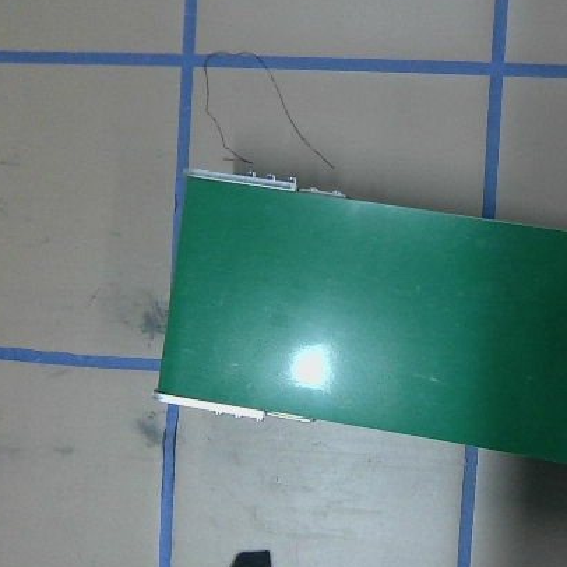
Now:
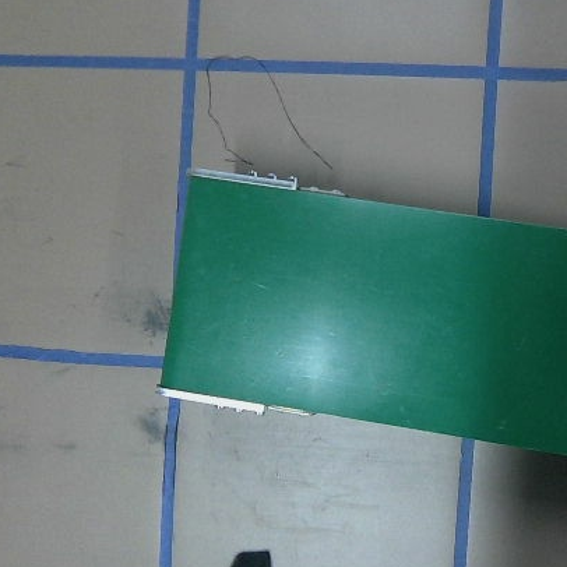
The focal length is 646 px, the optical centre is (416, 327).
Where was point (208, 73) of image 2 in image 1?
[206, 69]
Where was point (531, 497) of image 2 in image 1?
[535, 504]
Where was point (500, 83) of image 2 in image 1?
[506, 79]
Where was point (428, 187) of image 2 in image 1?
[430, 187]
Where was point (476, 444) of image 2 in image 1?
[479, 451]
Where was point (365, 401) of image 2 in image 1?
[365, 407]
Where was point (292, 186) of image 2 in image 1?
[291, 187]
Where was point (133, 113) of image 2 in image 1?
[129, 111]
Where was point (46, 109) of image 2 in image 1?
[41, 107]
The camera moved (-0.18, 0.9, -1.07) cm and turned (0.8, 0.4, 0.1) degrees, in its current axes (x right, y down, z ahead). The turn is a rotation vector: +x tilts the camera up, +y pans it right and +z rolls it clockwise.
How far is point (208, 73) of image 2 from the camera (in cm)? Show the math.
Same point in image 1: (206, 69)
Lens distortion: small
With the camera's turn undone = (206, 69) rotated by (-0.8, -0.4, -0.1) degrees = (202, 79)
Shift in x = 202 - 208 = -6 px, too small to triangulate
Estimated depth: about 52.0 cm
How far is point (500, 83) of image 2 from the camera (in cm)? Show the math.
Same point in image 1: (506, 79)
Lens distortion: small
With the camera's turn undone = (506, 79) rotated by (-0.8, -0.4, -0.1) degrees = (501, 89)
Shift in y = 89 - 83 = 6 px, too small to triangulate
Estimated depth: about 50.0 cm
